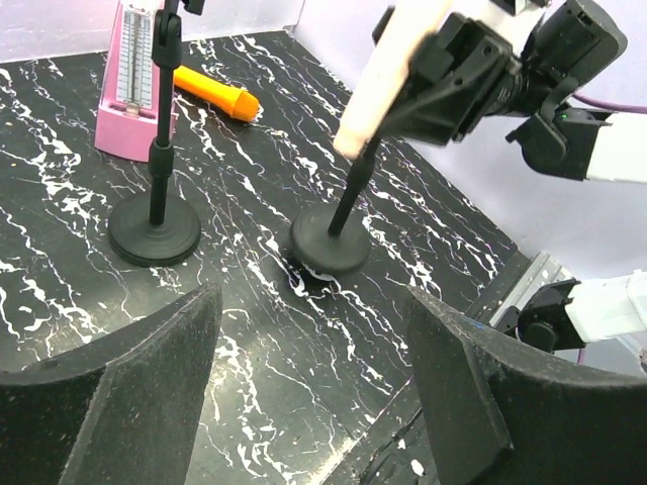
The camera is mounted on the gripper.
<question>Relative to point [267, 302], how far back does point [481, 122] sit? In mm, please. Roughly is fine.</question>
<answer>237 millimetres</answer>
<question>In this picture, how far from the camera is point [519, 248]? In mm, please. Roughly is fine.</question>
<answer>768 millimetres</answer>
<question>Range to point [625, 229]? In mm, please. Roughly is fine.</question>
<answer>662 millimetres</answer>
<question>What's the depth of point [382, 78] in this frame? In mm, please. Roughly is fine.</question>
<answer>311 millimetres</answer>
